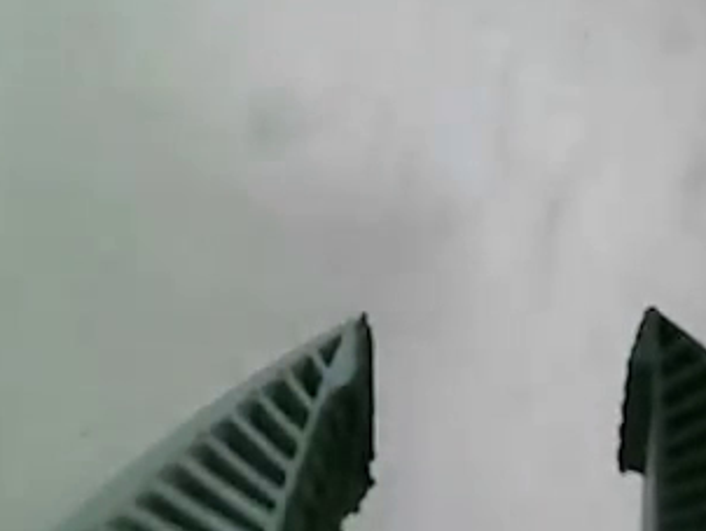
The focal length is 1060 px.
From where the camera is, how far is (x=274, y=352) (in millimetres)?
167

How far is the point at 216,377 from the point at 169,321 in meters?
0.012

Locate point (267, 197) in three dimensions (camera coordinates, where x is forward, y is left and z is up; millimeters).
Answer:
(168, 13, 11)

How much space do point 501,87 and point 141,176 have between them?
5.9 cm

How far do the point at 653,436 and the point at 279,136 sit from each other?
8.2cm

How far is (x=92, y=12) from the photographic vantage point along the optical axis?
0.175 m

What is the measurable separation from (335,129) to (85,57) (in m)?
0.044

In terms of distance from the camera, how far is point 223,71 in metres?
0.170

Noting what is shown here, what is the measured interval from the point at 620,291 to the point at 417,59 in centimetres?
4.7

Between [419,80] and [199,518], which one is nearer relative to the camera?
[199,518]

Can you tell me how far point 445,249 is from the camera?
162 millimetres

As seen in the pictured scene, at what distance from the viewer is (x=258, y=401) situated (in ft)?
0.365

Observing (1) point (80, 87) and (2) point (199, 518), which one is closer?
(2) point (199, 518)

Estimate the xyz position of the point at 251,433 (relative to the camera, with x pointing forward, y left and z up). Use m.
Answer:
(0.106, 0.010, -0.016)

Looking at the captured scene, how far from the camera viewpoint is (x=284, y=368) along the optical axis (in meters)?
0.117

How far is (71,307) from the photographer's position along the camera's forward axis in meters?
0.173

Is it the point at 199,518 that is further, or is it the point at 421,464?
the point at 421,464

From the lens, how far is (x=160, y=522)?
0.096 meters

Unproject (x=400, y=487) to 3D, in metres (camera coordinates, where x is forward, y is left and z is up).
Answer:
(0.162, -0.007, -0.033)

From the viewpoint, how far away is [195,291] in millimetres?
169

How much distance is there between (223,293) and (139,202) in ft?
0.067
